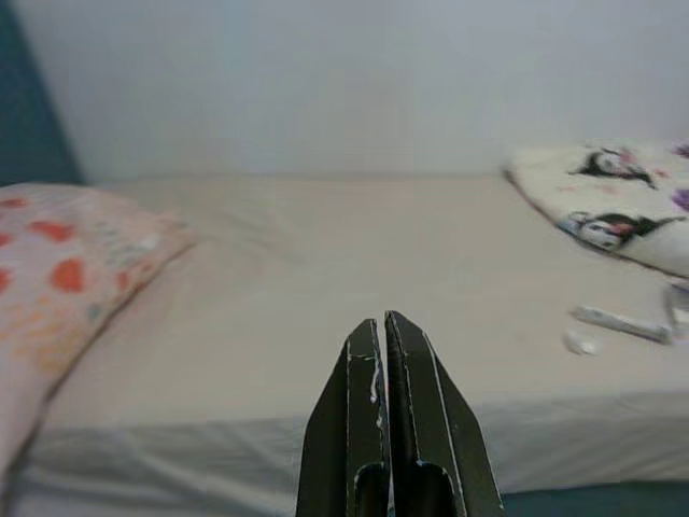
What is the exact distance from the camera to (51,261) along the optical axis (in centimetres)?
64.3

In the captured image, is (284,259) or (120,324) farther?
(284,259)

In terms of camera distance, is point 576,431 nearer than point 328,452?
No

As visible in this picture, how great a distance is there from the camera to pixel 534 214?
108.0cm

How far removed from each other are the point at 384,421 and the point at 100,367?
0.67 m

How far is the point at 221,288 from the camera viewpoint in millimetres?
793

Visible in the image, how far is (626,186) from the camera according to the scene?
3.622 ft

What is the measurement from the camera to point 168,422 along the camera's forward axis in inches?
21.74

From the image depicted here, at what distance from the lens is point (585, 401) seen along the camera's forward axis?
0.59m

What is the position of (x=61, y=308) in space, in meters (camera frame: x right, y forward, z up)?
(-0.401, 0.605, -0.068)

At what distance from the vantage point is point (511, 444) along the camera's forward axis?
58.1 centimetres

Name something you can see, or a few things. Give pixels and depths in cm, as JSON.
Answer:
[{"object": "white tube", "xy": [619, 322], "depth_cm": 69.3}, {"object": "small white scrap", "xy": [579, 341], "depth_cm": 67.2}]

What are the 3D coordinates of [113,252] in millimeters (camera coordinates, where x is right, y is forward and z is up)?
(-402, 740, 11)

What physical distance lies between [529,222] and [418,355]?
1047 mm

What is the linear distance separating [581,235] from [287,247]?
629 mm

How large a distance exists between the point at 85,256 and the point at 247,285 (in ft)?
0.86

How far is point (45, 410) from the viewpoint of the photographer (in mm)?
561
